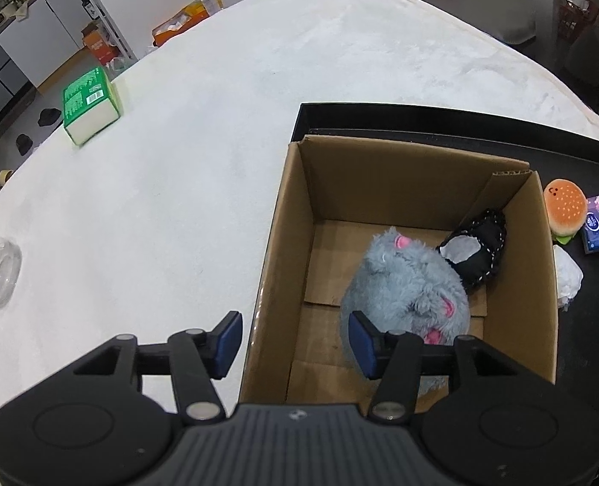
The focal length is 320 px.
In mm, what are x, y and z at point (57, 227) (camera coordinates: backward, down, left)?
(-352, -22, 341)

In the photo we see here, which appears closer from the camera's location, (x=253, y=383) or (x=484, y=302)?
(x=253, y=383)

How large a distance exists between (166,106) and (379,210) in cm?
34.6

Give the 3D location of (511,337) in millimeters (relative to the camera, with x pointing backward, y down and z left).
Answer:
(-155, 57, -129)

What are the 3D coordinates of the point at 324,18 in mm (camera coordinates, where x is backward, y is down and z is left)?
(-415, -361, -42)

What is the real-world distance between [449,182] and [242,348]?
189 mm

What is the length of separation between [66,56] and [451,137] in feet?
8.853

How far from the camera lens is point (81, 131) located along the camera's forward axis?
1.329 ft

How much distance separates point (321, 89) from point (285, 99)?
0.043 m

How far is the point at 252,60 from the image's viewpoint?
0.396 metres

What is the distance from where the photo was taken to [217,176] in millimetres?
313

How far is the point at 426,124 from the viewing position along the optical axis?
271mm

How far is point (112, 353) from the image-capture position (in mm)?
80

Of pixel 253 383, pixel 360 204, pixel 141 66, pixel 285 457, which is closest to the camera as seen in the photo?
pixel 285 457

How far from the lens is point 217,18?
19.44 inches

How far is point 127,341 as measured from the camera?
84 millimetres

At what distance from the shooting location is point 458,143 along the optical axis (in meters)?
0.270

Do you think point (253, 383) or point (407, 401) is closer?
point (407, 401)

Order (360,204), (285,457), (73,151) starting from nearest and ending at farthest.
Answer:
(285,457)
(360,204)
(73,151)

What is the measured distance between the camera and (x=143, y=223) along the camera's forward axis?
31.0cm

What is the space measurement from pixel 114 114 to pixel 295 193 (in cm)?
42.2

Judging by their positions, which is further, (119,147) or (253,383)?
(119,147)

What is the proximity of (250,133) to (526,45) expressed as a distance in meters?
0.543
